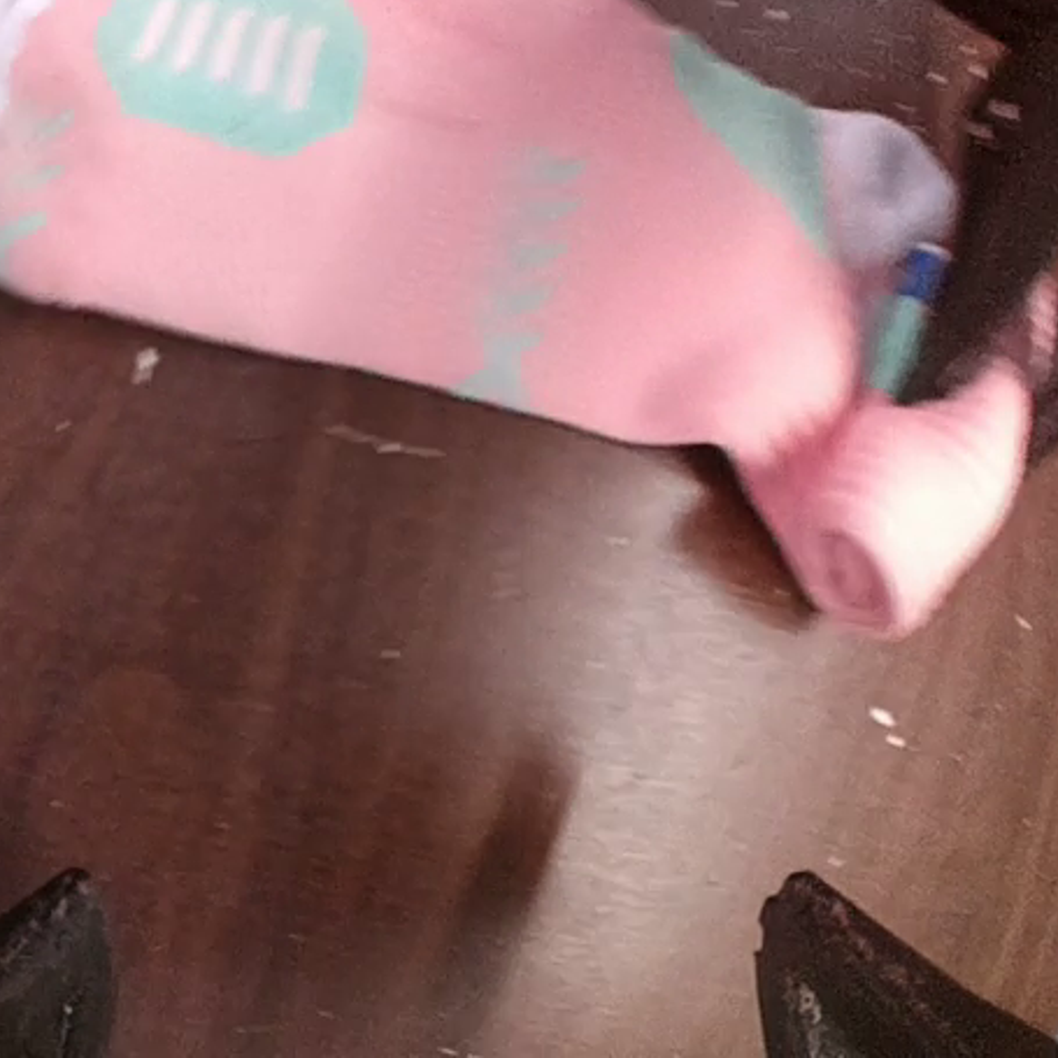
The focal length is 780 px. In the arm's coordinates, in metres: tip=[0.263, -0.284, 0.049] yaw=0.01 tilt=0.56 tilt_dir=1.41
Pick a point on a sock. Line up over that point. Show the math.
Sock: at (438, 163)
Where the gripper would land: (416, 850)
Offset right in the picture ≈ 0.002 m
Offset up in the picture ≈ 0.122 m
Picture right, in the arm's axes = (cos(yaw), sin(yaw)) = (cos(0.01), sin(0.01)) = (1.000, 0.010)
Picture up, in the arm's axes = (-sin(yaw), cos(yaw)) = (-0.010, 1.000)
Move = offset right · picture right + offset up · picture up = 0.002 · (1.000, 0.010) + 0.122 · (-0.010, 1.000) = (0.001, 0.122) m
Goal = tip + move = (0.263, -0.284) + (0.001, 0.122) = (0.264, -0.162) m
Distance to move = √(0.001² + 0.122²) = 0.122 m
Already lined up (within 0.02 m)? 0.122 ≥ 0.02, so no
